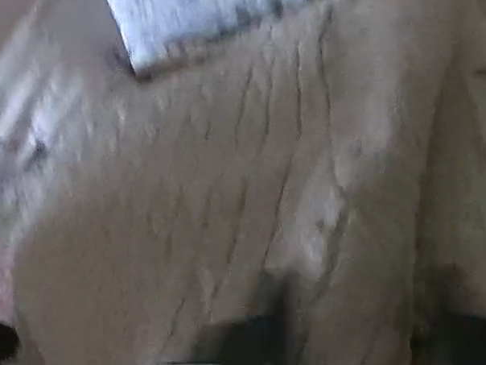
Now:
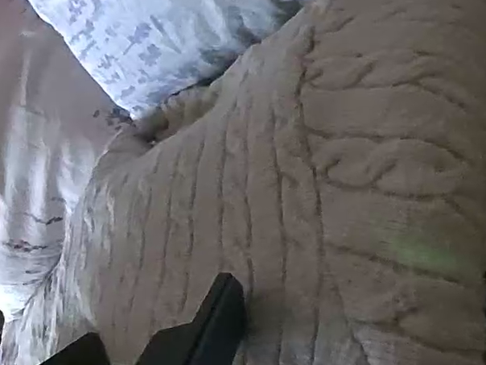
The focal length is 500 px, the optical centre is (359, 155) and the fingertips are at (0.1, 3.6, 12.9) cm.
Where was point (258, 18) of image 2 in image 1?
out of view
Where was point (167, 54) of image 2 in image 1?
[204, 3]
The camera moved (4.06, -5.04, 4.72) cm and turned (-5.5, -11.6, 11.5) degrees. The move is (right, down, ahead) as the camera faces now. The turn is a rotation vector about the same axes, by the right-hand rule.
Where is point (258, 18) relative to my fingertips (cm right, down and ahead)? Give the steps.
Match in image 1: out of view, so can't triangulate
Estimated depth ≈ 20.7 cm
Right of the camera ≈ -4.4 cm
Down from the camera ≈ -5.9 cm
From the fingertips = (right, down, depth) - fingertips = (-4.4, -5.9, 20.7) - (0.1, 3.6, 12.9) = (-4.5, -9.5, 7.8) cm
Between the fingers? no
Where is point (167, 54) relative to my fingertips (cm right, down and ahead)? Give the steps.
Match in image 1: (204, 3)
Lens distortion: large, but it has little effect on this depth
Without the rotation = (204, 3) rotated by (5.5, 11.6, -11.5) degrees = (275, -18)
Parallax in x = 275 - 167 = 108 px
Pixels from centre = 275 - 359 = -84 px
Depth = (focal length * move right - pixels from centre * move ahead) / parallax = (500 * 4.06 - (-84) * 4.72) / 108 = (2030 - (-396.48)) / 108 = 2426.48 / 108 = 22.5 cm
Right of the camera ≈ -9.3 cm
Down from the camera ≈ -4.9 cm
From the fingertips = (right, down, depth) - fingertips = (-9.3, -4.9, 22.5) - (0.1, 3.6, 12.9) = (-9.4, -8.5, 9.6) cm
Between the fingers? no
